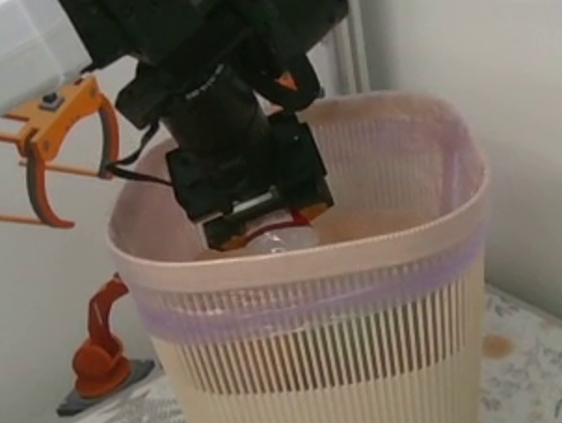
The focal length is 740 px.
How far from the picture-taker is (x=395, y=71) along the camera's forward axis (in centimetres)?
94.1

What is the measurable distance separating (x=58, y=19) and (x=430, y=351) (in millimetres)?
281

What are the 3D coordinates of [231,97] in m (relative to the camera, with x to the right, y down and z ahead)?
(-0.028, -0.065, 0.426)

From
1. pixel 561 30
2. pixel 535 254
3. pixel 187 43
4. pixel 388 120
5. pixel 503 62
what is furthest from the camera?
pixel 535 254

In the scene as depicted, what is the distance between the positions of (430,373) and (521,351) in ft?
1.08

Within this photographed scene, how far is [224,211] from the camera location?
498 mm

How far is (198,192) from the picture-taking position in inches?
19.42

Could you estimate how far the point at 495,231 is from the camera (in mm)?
878

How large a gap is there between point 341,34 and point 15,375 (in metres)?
0.54

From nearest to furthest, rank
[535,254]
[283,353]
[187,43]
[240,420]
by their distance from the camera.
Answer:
[187,43]
[283,353]
[240,420]
[535,254]

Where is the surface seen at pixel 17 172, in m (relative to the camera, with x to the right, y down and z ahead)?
(-0.264, -0.039, 0.741)

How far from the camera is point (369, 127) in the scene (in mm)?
612

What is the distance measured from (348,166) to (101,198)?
0.996 ft

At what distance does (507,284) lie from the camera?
0.89 metres

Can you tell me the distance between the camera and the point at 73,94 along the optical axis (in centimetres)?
74.9

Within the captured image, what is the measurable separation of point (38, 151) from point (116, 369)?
0.920ft

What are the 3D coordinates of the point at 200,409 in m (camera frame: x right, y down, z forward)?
(-0.054, 0.131, 0.485)

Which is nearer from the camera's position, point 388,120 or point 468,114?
point 388,120

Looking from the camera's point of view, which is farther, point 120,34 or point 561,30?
point 561,30

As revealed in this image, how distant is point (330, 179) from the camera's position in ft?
2.09

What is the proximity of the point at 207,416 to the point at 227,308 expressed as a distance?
107mm

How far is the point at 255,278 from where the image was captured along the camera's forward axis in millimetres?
405

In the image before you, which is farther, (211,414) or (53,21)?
(211,414)
